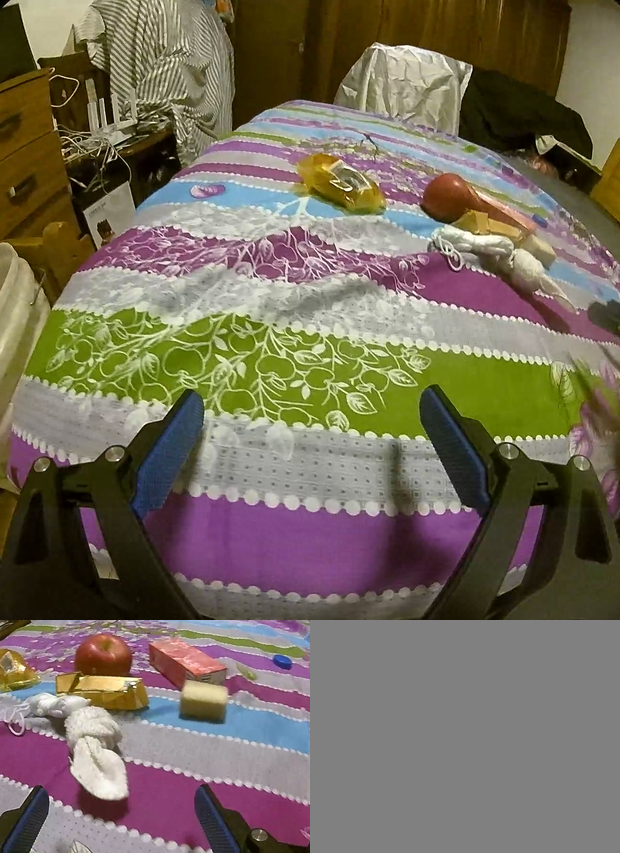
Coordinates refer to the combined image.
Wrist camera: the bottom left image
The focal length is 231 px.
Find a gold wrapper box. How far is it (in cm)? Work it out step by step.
Pixel: (100, 691)
Opposite edges: (56, 689), (147, 696)
Apparent size = √((147 - 56)² + (696 - 689)²) = 91 px
Real size ≈ 9.5 cm
Distance = focal length · real size / apparent size = 231 · 9.5 / 91 = 24.1 cm
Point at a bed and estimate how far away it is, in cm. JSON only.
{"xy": [197, 770], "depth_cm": 17.9}
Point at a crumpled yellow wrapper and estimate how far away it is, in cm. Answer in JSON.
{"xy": [11, 670], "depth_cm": 30.7}
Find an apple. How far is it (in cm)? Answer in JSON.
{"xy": [104, 654], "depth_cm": 27.6}
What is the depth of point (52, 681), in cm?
32.0
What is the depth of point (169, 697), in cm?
27.0
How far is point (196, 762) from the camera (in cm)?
18.6
